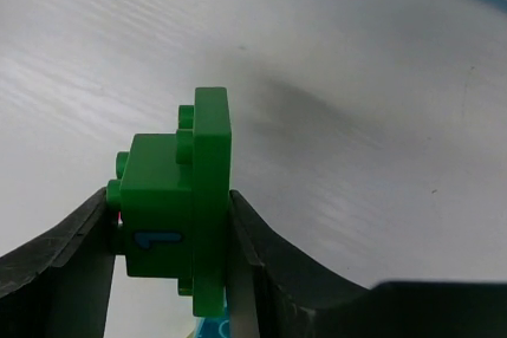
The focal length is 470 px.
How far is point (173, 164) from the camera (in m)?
0.13
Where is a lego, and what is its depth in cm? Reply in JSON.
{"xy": [168, 193], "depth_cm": 12.1}
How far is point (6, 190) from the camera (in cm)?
23.1
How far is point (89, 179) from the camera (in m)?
0.22
